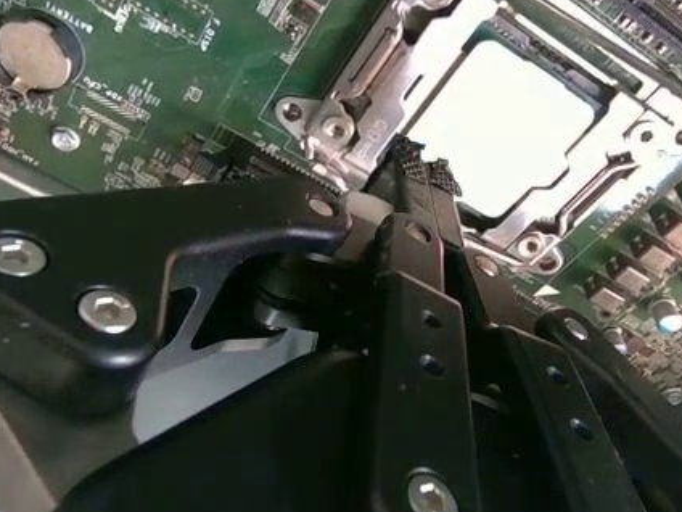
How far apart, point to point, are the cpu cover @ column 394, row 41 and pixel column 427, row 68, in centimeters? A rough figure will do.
I get 1 cm.
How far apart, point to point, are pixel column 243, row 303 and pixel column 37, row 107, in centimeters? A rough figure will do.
I get 12 cm.
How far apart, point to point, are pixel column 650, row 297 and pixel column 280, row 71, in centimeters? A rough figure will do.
I get 14 cm.
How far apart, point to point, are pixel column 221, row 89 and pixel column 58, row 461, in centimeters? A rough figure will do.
I get 13 cm.
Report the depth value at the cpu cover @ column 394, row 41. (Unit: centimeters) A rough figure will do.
About 16 cm.
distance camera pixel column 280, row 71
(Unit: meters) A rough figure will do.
0.17 m or so.
